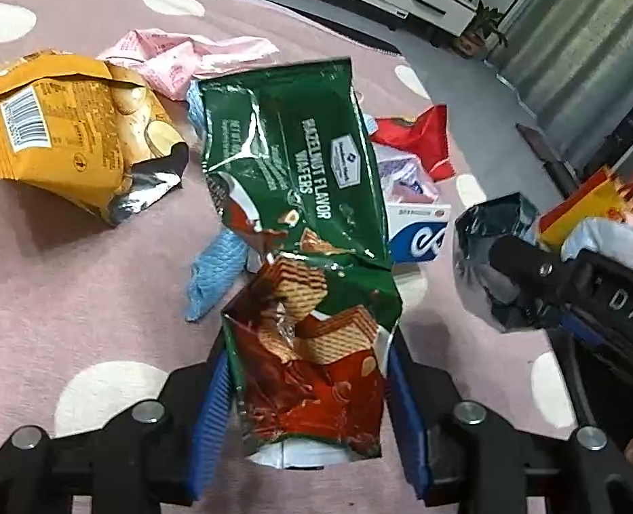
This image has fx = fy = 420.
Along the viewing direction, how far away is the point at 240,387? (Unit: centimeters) 10.6 centimeters.
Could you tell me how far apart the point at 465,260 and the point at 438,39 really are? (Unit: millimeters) 2289 millimeters.
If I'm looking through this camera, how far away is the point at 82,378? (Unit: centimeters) 16.0 centimeters.
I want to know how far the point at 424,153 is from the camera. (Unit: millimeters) 332 millimeters.
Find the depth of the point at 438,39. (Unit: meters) 2.041 meters.
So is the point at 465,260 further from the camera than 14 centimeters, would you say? Yes.
